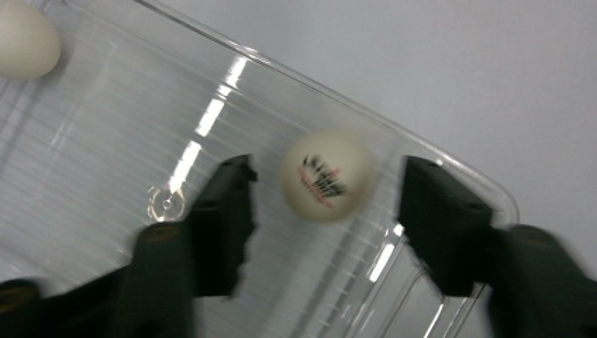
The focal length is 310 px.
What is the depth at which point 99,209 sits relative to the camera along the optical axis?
17.8 centimetres

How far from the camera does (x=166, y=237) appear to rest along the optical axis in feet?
0.221

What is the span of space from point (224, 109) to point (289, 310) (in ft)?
0.396

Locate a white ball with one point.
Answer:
(325, 175)

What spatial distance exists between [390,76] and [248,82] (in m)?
0.080

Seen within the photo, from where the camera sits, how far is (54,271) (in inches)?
7.04

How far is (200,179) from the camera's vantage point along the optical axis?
0.175 meters

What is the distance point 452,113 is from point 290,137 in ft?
0.301

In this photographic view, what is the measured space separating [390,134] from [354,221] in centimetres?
5.3

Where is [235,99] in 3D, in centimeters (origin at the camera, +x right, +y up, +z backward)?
(-3.6, 4.0, -17.4)

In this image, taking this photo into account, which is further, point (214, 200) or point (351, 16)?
point (351, 16)

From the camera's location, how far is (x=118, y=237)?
0.177 m

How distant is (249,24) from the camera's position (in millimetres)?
174

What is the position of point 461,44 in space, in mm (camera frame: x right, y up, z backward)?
(91, 70, -170)

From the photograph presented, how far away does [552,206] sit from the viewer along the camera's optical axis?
169mm

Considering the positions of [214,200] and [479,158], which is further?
[479,158]

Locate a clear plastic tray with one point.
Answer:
(111, 141)

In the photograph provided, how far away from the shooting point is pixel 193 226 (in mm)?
73
